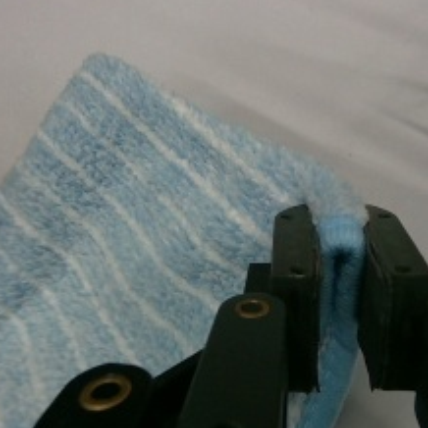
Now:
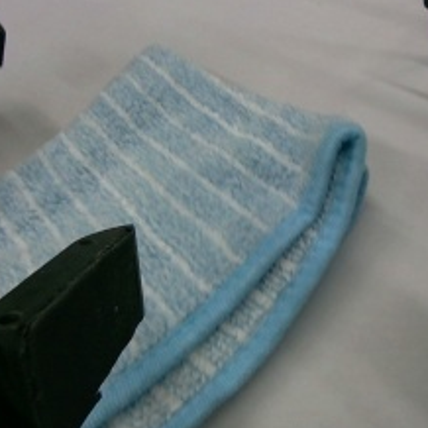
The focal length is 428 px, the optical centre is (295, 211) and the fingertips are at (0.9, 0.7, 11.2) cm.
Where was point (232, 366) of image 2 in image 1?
out of view
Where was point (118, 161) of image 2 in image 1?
[83, 233]
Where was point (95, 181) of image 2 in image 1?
[60, 261]
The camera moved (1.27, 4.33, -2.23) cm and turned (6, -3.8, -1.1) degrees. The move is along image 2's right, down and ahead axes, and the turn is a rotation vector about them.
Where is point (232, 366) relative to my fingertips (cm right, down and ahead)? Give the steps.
Match in image 1: out of view, so can't triangulate
Depth by eye ≈ 13.5 cm
Right of the camera = (x - centre x) * depth / focal length = (232 - 295) * 13.5 / 428 = -2.0 cm
Down from the camera = (y - centre y) * depth / focal length = (366 - 211) * 13.5 / 428 = 4.9 cm
Offset = (right, down, depth) - fingertips = (-2.0, 4.9, 13.5) - (0.9, 0.7, 11.2) = (-2.9, 4.2, 2.3) cm
Between the fingers? no
